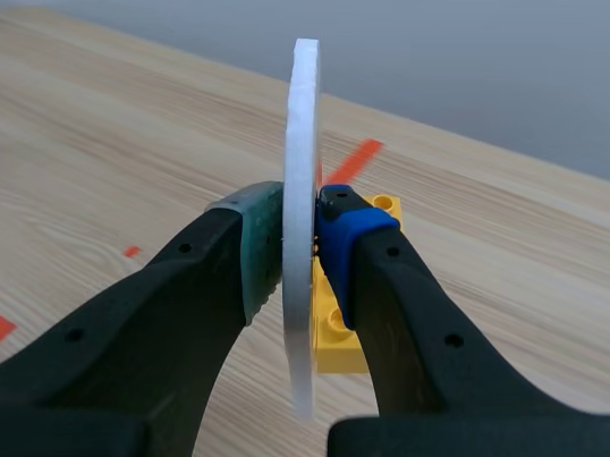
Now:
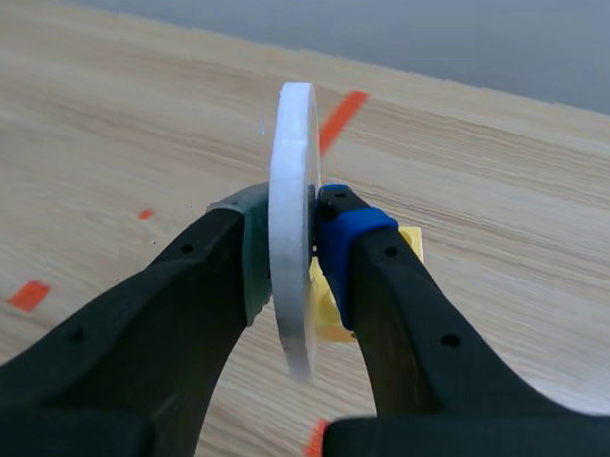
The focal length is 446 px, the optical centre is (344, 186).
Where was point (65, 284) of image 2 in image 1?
[30, 322]
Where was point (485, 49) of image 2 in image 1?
[507, 105]
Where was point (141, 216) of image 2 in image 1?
[126, 252]
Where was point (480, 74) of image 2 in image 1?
[499, 129]
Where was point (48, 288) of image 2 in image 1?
[11, 326]
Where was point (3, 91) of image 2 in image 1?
[12, 106]
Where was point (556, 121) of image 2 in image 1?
[579, 191]
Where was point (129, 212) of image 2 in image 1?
[114, 247]
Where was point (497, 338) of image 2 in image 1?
hidden
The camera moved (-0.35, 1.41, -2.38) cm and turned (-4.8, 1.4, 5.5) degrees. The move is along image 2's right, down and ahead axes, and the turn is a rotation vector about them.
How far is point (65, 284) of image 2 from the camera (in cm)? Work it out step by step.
Same point in image 1: (30, 322)
Lens distortion: small
With the camera's turn undone = (30, 322) rotated by (4.8, -1.4, -5.5) degrees = (34, 314)
Disparity in x = 34 - 65 = -31 px
Pixels from centre = 34 - 344 = -310 px
Depth = (focal length × move right - pixels from centre × move ahead) / disparity = (446 × (-0.35) - (-310) × (-2.38)) / (-31) = (-156.1 - 737.8) / (-31) = -893.9 / (-31) = 28.8 cm
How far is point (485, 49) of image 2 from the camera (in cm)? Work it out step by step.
Same point in image 1: (507, 105)
Lens distortion: small
With the camera's turn undone = (507, 105) rotated by (4.8, -1.4, -5.5) degrees = (488, 52)
Disparity in x = 488 - 485 = 3 px, too small to triangulate
Estimated depth ≈ 102.9 cm
